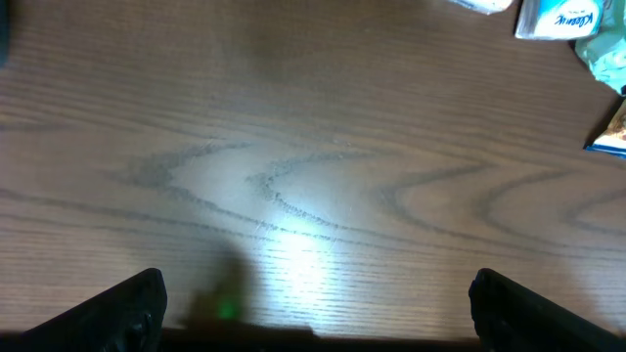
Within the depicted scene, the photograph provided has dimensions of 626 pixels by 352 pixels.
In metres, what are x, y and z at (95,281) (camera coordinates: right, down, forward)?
(-0.204, 0.097, 0.291)

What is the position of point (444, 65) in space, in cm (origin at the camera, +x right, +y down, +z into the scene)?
(10.8, -9.3, 26.3)

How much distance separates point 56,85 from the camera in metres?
0.242

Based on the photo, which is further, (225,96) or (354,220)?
(354,220)

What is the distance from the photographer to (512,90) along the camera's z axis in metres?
0.274

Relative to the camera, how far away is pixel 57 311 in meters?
0.297

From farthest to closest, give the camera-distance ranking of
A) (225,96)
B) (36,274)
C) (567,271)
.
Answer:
(567,271)
(36,274)
(225,96)

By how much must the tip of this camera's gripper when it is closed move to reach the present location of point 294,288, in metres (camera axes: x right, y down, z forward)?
(-0.019, 0.077, 0.217)

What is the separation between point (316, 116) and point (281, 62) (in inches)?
2.04

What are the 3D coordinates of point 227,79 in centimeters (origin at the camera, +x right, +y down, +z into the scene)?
(-7.0, -7.7, 25.2)

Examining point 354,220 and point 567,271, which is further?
point 567,271

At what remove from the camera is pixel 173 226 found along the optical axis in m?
0.283

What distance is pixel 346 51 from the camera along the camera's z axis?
25.4cm

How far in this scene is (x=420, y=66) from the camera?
0.859ft

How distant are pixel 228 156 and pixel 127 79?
0.317 ft

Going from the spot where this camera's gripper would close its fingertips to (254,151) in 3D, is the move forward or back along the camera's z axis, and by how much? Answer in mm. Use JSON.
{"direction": "forward", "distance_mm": 175}

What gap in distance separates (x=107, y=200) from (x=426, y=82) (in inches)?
11.44

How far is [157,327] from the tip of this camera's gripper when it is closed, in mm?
48

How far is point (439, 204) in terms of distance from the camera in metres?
0.300

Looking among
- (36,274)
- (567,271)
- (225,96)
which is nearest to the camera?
(225,96)

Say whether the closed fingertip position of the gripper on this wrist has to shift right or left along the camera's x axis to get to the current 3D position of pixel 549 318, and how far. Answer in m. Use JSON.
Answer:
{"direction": "right", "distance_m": 0.049}

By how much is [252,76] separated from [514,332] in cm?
23.5

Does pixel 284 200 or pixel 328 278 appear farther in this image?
pixel 328 278

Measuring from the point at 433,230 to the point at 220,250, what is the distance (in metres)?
0.203

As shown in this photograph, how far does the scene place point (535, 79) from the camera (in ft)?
0.897

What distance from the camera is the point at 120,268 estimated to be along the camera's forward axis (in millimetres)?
290

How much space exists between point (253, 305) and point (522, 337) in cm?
28.3
